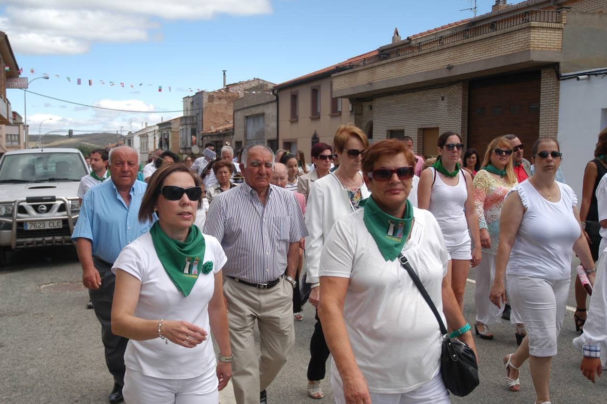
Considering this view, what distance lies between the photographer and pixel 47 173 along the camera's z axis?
11437 mm

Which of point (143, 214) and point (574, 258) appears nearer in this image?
point (143, 214)

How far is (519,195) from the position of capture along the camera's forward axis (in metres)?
4.29

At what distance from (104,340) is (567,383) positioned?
3.63 m

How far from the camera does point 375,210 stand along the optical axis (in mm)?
2613

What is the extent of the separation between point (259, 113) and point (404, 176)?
3913 centimetres

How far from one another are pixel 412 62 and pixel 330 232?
20834mm

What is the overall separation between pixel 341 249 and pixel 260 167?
174 cm

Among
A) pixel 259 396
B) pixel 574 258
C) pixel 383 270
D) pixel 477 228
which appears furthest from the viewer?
pixel 574 258

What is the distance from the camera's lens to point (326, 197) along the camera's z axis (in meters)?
4.31

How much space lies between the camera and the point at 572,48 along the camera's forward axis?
1757cm

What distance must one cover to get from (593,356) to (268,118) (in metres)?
37.3

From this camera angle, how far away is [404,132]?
25.0 meters

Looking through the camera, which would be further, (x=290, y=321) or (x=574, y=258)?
(x=574, y=258)

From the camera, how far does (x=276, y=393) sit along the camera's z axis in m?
4.69

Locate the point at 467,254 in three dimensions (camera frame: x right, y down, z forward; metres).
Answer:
(1.51, 0.48, 5.49)

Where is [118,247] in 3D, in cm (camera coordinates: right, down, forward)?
(-136, 34, 439)

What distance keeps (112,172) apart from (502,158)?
394 centimetres

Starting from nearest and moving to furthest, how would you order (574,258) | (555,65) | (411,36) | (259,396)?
(259,396) → (574,258) → (555,65) → (411,36)

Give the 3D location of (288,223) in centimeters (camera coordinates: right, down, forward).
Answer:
(-11, 16, 428)

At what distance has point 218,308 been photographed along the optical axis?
3.08 meters

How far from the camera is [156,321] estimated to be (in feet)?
8.26

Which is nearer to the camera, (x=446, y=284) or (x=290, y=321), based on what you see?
(x=446, y=284)
